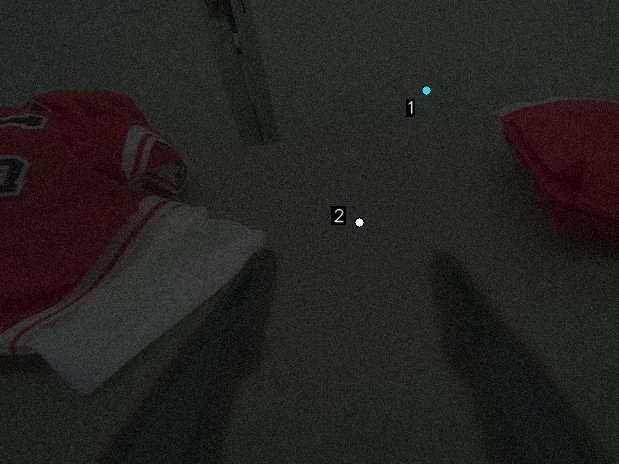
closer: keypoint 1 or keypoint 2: Keypoint 2.
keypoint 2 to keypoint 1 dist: 20.0in.
